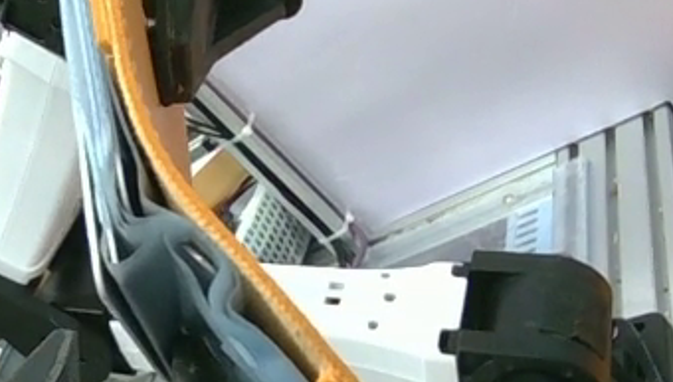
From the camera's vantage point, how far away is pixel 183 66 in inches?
5.85

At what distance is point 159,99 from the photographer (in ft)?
0.475

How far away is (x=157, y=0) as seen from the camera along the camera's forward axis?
15.2 cm

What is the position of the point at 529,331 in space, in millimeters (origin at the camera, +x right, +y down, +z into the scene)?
(87, 66, 420)

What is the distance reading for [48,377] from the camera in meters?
0.110

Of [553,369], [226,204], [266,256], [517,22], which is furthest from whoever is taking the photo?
[226,204]

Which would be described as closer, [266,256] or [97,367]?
[97,367]

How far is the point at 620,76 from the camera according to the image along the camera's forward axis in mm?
701

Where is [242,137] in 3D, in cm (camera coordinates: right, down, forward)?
(-8.7, -4.8, 76.7)

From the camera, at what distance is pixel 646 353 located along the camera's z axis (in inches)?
20.97

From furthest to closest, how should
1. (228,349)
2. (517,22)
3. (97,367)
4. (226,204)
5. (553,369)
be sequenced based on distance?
(226,204) > (517,22) > (97,367) > (553,369) > (228,349)

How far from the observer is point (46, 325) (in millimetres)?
460

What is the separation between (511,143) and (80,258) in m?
0.403

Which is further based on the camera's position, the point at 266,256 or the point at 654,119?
the point at 266,256

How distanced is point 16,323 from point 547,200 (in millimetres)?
432

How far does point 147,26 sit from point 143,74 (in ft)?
0.040

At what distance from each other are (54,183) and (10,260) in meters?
0.065

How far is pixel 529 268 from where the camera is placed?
0.447 m

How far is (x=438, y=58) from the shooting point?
715mm

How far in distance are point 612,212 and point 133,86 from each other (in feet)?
1.890

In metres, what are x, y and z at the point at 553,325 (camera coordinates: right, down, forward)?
(0.098, 0.064, 0.422)

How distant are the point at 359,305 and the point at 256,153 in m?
0.352
